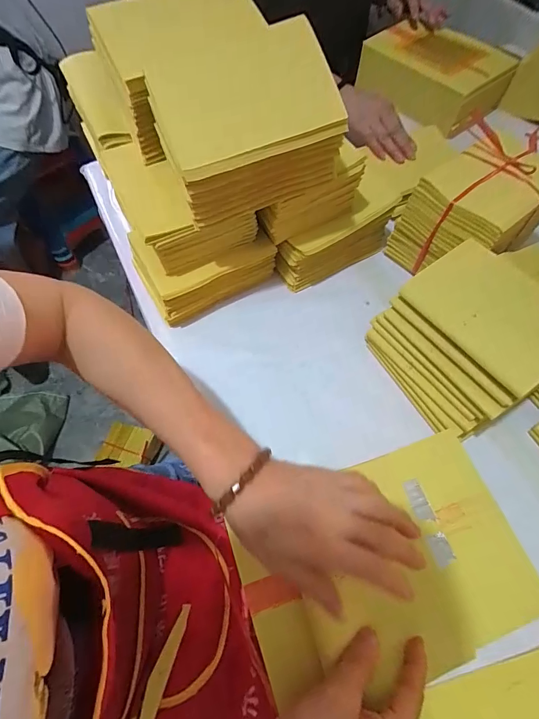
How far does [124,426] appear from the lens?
47.16 inches

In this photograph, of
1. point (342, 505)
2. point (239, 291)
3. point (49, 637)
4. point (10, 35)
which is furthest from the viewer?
point (10, 35)

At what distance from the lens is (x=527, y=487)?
43.0cm

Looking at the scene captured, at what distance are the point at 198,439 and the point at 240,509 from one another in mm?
55

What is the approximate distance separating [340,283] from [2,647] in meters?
0.493

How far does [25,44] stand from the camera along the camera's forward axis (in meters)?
1.013

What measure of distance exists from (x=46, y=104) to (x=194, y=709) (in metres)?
1.471

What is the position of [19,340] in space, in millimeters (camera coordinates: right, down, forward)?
(-159, -12, 233)

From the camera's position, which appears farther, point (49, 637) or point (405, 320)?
point (405, 320)

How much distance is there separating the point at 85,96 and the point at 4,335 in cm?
47.4

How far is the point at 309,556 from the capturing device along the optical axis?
0.791 feet

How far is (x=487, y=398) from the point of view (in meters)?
0.365

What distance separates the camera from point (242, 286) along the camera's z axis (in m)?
0.501

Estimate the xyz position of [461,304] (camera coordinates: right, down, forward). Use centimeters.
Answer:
(19.9, -5.7, 38.0)

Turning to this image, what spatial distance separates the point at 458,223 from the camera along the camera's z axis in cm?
43.4

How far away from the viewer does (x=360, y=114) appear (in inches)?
24.91

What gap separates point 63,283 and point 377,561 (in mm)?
314

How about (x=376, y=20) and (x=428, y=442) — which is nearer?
(x=428, y=442)

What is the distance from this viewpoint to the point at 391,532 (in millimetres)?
261

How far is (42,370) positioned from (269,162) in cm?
140.0

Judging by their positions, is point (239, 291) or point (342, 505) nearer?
point (342, 505)

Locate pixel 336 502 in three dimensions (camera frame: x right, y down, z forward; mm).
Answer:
(47, 101, 259)

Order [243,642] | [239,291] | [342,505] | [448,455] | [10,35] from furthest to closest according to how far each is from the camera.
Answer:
[10,35] > [239,291] > [243,642] > [448,455] > [342,505]
